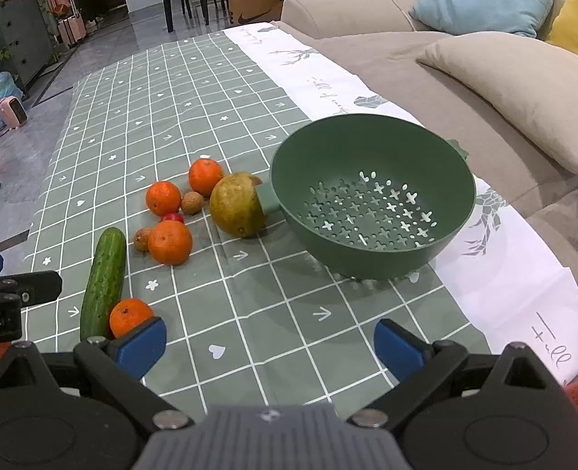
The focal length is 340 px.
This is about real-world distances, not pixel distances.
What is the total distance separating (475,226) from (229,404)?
1.034 feet

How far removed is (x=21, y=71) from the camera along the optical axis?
77.46 inches

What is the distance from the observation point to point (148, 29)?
2.85 meters

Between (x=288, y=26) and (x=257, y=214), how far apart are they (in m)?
0.88

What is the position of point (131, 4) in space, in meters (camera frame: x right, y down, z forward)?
(-2.152, -3.247, 3.553)

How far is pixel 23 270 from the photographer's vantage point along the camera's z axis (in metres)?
0.35

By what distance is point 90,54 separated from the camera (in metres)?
2.64

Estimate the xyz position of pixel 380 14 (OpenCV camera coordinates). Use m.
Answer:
(0.295, -0.689, 0.873)

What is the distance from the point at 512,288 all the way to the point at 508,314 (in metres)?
0.03

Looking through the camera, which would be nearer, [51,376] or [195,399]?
[51,376]

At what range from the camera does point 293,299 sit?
30.6 cm

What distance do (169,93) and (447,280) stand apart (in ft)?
2.02

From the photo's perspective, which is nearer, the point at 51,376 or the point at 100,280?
the point at 51,376

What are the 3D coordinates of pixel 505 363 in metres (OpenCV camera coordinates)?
(0.058, 0.034, 0.072)

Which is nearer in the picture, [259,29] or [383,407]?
[383,407]

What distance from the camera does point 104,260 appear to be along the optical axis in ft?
1.02

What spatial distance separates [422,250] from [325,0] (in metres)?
0.98

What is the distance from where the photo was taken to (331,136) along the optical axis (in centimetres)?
36.8

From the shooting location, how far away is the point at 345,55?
2.279 feet

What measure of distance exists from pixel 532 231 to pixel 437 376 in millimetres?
364

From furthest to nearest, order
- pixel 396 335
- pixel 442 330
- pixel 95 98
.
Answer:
1. pixel 95 98
2. pixel 442 330
3. pixel 396 335

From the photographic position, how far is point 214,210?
1.103ft

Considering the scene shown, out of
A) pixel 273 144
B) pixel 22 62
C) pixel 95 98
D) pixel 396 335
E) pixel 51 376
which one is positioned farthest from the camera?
pixel 22 62
